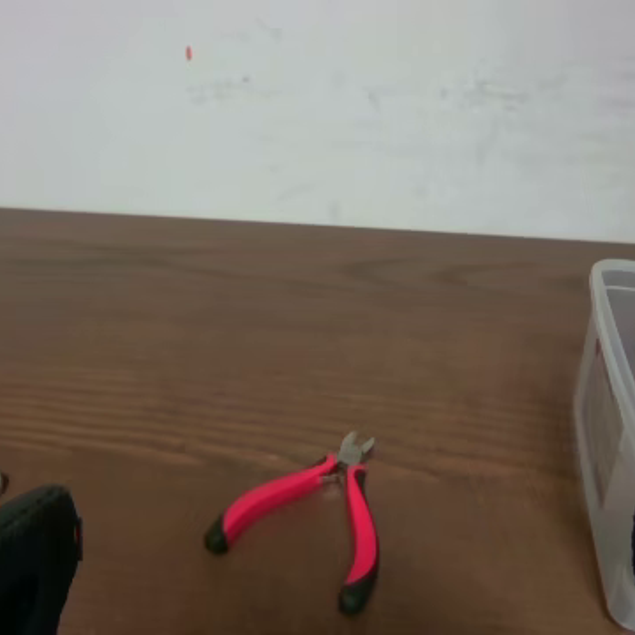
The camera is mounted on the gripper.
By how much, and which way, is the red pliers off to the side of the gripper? left by 0.9 centimeters
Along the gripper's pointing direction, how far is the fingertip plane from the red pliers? 18.0 centimeters
